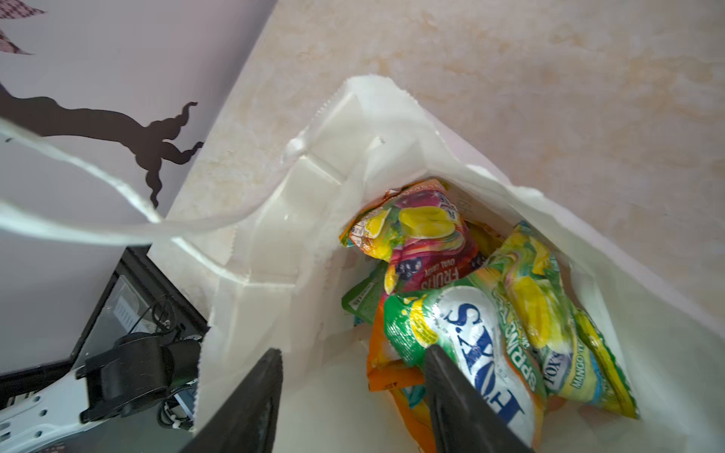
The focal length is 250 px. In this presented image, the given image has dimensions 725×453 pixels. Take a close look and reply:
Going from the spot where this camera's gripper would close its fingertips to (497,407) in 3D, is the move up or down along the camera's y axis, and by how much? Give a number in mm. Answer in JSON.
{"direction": "down", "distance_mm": 54}

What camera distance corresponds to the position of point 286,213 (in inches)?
5.75

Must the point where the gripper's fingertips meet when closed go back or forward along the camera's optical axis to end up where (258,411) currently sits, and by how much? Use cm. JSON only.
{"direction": "back", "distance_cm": 2.2}

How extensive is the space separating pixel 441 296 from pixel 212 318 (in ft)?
0.426

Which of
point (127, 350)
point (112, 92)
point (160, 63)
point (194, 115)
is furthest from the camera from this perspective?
point (194, 115)

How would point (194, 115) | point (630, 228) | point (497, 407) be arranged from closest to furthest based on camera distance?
point (497, 407) → point (630, 228) → point (194, 115)

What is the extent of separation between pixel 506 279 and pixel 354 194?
122 millimetres

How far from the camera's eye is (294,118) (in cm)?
47.4

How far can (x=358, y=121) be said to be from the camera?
0.469 ft

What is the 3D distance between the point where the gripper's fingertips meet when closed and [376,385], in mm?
100

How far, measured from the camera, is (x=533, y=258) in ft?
0.600

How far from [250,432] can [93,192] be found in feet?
2.102

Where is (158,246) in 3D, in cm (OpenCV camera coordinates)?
(-40.9, 6.2, 53.6)

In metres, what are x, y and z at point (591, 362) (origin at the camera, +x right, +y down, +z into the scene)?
(0.157, 0.091, 0.166)

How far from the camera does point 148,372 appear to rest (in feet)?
1.031

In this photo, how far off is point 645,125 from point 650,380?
0.292m

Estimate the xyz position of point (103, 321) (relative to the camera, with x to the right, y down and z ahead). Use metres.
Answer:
(-0.537, 0.217, 0.547)

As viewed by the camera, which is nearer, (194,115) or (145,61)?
(145,61)

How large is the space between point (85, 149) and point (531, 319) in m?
0.688

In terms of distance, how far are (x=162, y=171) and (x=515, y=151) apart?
2.253ft

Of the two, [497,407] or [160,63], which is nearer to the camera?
[497,407]

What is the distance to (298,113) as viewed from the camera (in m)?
0.473

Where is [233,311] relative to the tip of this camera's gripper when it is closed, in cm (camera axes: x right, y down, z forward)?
(-6.1, -0.3, 3.8)

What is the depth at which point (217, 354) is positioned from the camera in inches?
5.05

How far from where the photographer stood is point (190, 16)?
1.632 feet

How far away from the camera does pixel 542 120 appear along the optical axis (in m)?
0.330

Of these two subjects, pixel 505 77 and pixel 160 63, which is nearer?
pixel 505 77
